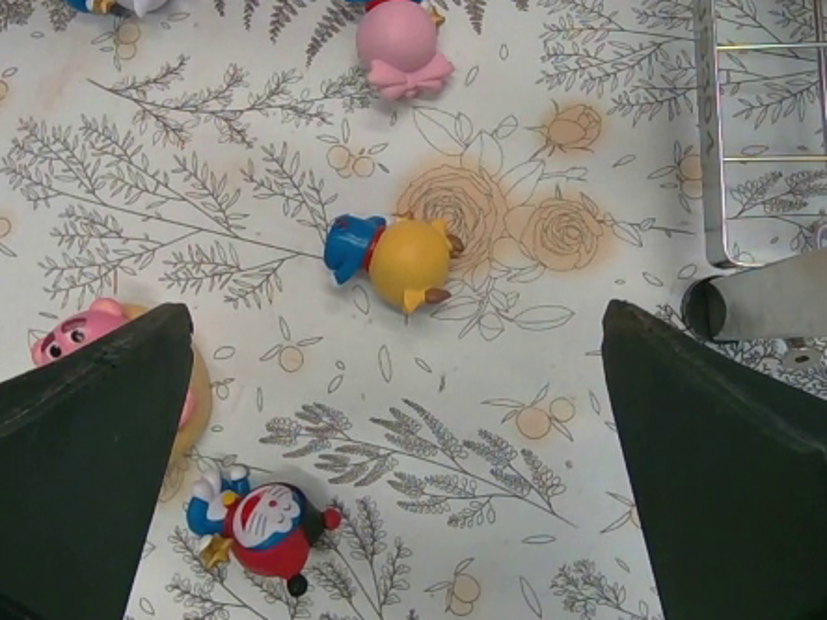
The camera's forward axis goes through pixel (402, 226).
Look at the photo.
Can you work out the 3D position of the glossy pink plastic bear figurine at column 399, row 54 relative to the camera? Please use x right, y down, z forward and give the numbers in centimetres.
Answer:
[-0.1, -6.0, 25.8]
